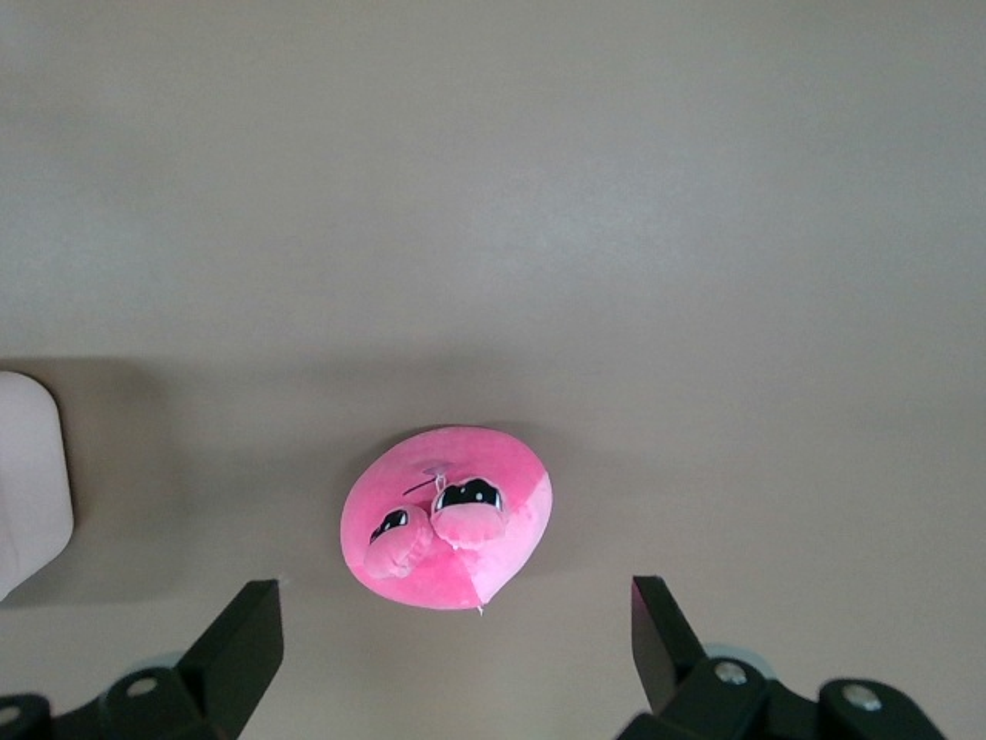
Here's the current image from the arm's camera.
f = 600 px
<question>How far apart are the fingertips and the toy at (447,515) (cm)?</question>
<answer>Right now, the toy at (447,515) is 27 cm from the gripper tips.</answer>
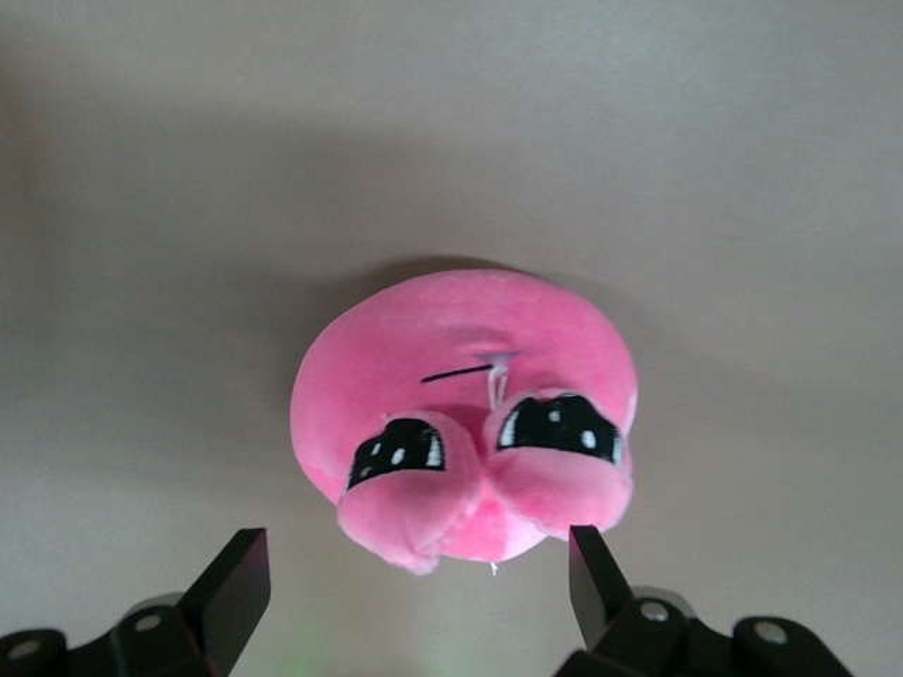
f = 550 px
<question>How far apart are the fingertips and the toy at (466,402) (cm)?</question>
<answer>Right now, the toy at (466,402) is 7 cm from the gripper tips.</answer>
